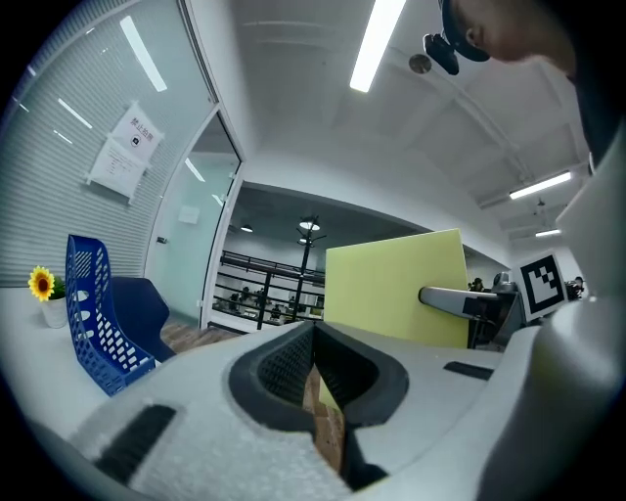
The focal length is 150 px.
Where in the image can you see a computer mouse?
I can't see the computer mouse here.
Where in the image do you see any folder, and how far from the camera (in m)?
(397, 283), 0.21 m
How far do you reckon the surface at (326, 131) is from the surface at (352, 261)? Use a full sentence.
Going straight from the surface at (326, 131) to the surface at (352, 261) covers 2.89 m.
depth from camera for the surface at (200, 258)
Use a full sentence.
The camera is separated from the surface at (200, 258) by 1.46 m.
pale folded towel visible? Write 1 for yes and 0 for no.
0
